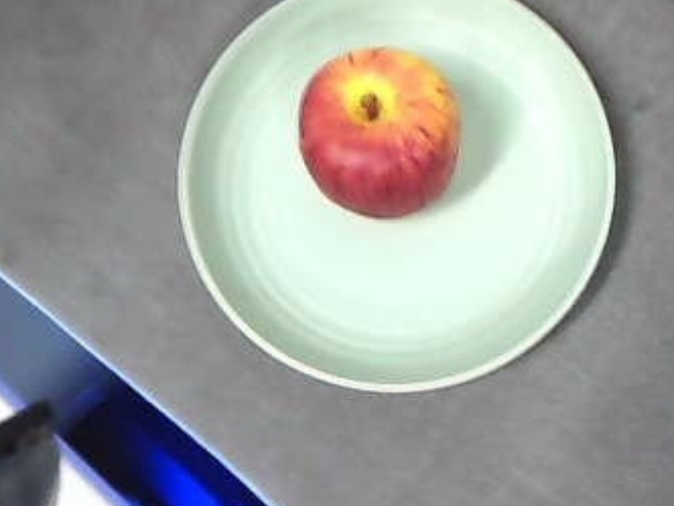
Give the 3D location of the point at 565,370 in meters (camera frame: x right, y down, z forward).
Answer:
(0.105, 0.054, 0.415)

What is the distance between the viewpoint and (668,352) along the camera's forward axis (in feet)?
1.349

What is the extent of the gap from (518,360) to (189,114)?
0.629 feet

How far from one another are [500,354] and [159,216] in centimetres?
17.9

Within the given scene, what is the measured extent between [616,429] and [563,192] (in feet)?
0.364

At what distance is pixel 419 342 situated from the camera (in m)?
0.416

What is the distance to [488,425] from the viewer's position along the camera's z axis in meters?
0.414

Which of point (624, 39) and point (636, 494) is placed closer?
point (636, 494)

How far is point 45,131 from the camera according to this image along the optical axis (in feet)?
1.533

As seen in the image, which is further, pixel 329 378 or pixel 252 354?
pixel 252 354

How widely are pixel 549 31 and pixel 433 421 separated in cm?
18.9

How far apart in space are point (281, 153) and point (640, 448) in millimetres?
216

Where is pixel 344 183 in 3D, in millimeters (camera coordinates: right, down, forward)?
(3, -29, 382)

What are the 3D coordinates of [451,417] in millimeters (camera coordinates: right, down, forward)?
(53, 76, 417)

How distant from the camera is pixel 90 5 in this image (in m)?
0.478

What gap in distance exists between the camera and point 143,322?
44.2cm

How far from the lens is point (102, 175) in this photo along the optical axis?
1.508ft

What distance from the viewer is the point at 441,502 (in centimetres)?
40.9

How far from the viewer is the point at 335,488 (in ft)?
1.364

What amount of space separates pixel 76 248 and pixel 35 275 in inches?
0.90

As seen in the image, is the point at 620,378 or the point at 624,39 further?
the point at 624,39
